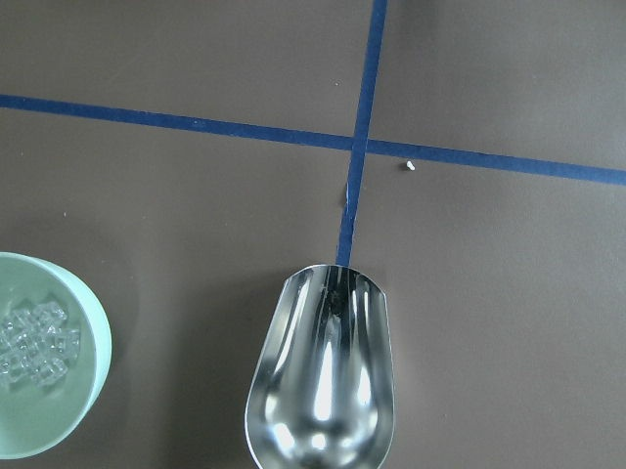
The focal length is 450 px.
Operator: Could you estimate how far the empty metal scoop seen at (322, 391) is from the camera, in centimeters? Leave out the unit.
Robot: 30.6
Operator: Could you estimate how far the surface at (231, 44) is from the camera, in centimeters? Leave out the unit.
Robot: 33.5
Operator: Could you estimate how far the surface at (274, 112) is from the camera, in centimeters? Leave out the unit.
Robot: 33.3
Operator: Could you estimate how far the surface at (173, 149) is from the camera, in centimeters? Leave out the unit.
Robot: 33.9
